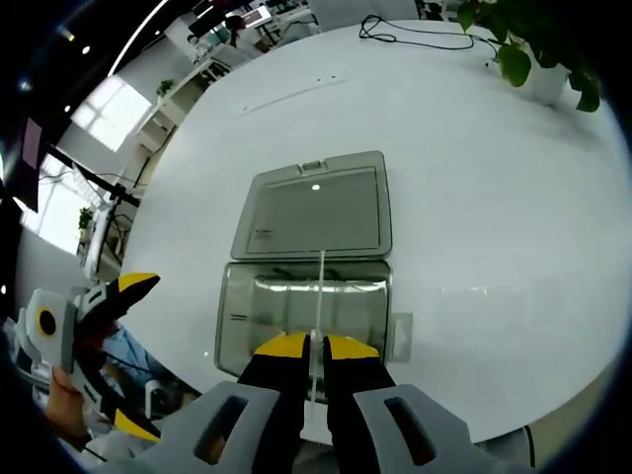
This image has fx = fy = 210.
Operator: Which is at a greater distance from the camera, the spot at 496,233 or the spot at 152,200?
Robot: The spot at 152,200
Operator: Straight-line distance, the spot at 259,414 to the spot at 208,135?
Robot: About 59.5 cm
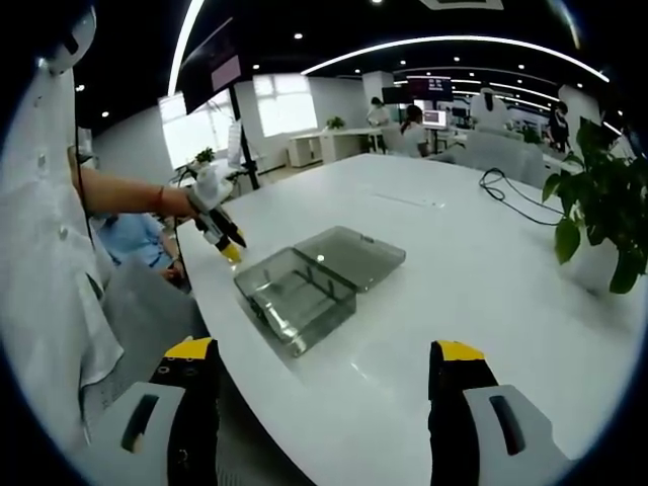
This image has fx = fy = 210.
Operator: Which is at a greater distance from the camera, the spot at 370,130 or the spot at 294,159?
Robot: The spot at 294,159
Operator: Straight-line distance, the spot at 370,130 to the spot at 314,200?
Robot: About 346.1 cm
